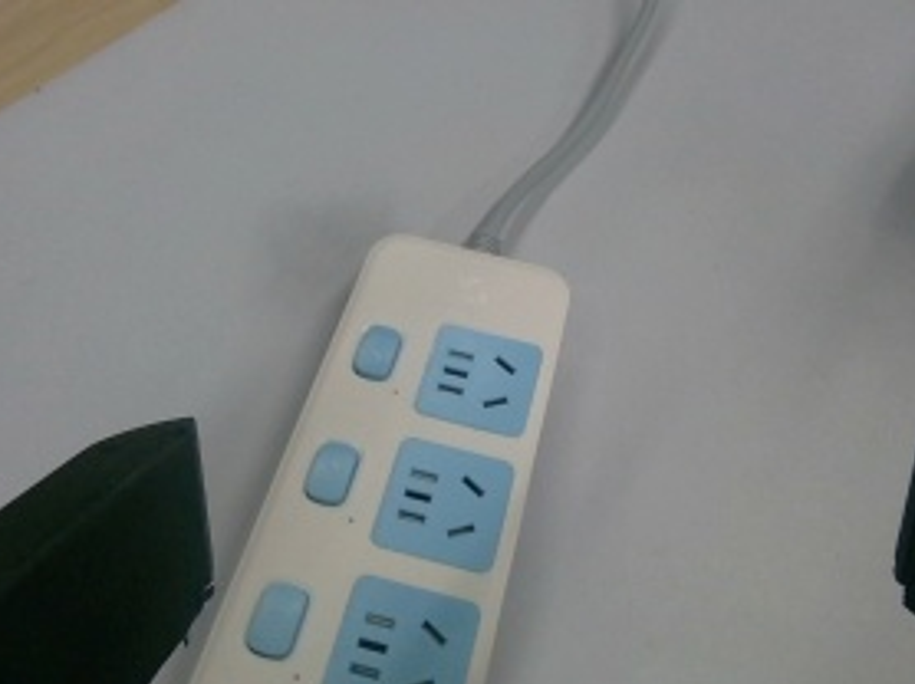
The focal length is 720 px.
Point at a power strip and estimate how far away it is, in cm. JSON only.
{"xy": [390, 511], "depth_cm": 19.9}
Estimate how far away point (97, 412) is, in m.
0.24
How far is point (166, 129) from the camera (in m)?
0.30
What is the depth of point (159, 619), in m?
0.08
